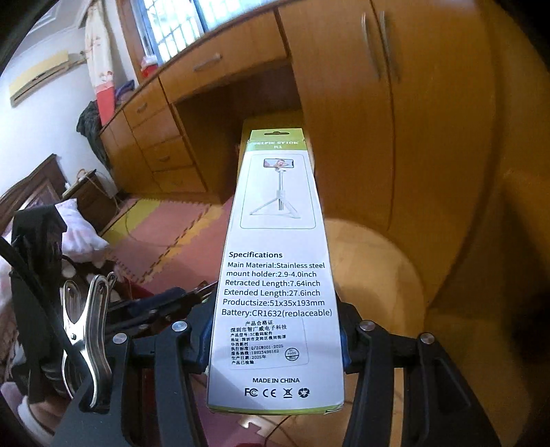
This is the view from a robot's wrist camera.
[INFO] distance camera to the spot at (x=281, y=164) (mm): 158
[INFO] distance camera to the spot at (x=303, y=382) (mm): 62
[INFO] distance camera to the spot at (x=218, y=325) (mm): 78
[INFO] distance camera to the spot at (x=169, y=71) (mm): 613
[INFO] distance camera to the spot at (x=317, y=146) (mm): 618
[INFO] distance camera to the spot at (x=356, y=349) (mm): 70
